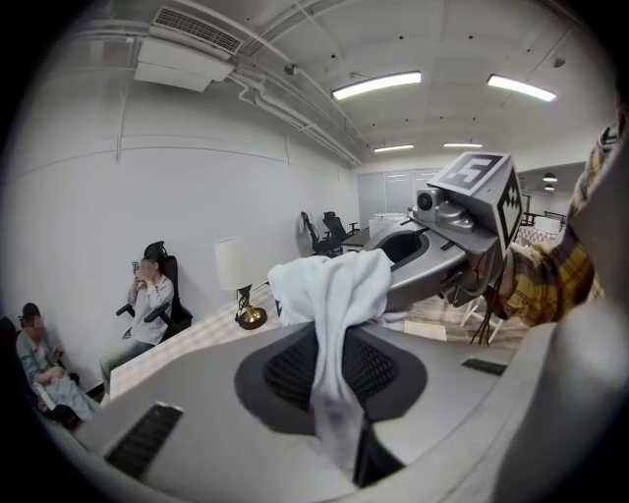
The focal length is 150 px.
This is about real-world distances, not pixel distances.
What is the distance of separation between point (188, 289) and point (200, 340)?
3.987 ft

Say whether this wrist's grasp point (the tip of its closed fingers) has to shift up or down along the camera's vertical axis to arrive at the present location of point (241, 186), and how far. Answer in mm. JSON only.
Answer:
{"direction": "up", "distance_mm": 850}

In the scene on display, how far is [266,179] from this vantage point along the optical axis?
6.789ft

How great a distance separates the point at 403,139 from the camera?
150.40 inches

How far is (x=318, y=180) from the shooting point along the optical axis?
3280 millimetres

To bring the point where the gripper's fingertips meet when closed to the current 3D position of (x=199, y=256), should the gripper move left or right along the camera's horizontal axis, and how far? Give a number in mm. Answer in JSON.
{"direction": "left", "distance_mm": 1349}

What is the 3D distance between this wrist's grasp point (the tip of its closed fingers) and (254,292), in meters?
0.838

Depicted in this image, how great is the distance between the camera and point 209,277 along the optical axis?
4.705 feet

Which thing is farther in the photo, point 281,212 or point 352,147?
point 352,147

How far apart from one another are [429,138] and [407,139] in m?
0.749

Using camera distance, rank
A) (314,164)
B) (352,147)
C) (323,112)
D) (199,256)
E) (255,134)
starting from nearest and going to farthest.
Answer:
(199,256) < (255,134) < (323,112) < (314,164) < (352,147)

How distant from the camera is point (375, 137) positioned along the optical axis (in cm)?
383.0

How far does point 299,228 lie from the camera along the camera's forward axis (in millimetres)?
2780

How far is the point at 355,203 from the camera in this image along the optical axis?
16.707 ft

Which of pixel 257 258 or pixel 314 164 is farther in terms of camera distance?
pixel 314 164

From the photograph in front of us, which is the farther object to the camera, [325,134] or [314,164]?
[314,164]

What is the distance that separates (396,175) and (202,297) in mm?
5527

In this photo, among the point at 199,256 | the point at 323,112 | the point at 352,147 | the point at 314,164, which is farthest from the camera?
the point at 352,147

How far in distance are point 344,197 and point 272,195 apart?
112.05 inches

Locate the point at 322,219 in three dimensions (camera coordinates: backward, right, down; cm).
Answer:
(-347.3, -0.2, -64.7)

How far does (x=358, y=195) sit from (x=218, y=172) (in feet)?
14.655

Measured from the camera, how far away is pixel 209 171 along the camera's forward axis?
1.339 m

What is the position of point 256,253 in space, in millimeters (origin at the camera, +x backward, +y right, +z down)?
(-2001, -953, 103)

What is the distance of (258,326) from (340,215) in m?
4.047

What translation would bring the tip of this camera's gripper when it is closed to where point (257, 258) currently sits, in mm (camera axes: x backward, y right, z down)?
(-1902, -951, 121)

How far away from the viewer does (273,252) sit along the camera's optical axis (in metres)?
2.281

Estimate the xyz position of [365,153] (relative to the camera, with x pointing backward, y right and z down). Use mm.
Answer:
(-4550, 1456, -3230)
